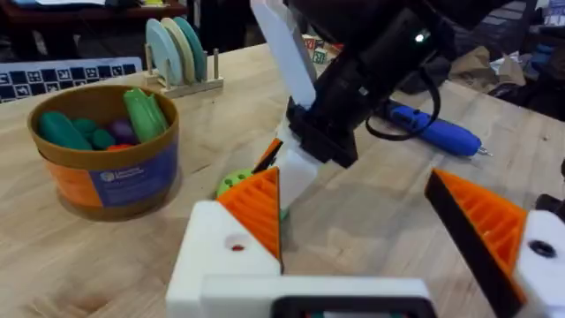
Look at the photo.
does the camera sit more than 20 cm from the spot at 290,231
yes
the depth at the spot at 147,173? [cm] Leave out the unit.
32.0
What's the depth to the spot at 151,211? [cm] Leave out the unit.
36.3
